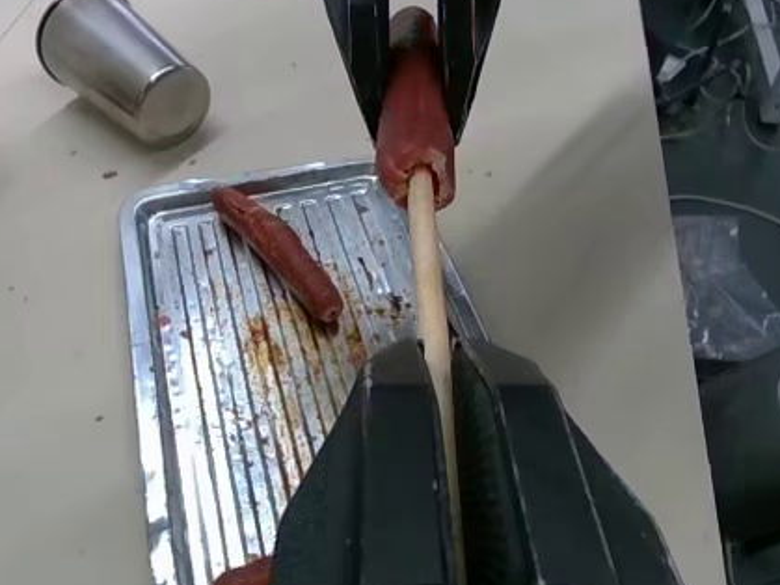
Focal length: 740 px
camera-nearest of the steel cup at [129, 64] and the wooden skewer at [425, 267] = wooden skewer
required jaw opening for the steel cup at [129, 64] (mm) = 52
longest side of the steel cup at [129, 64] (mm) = 98
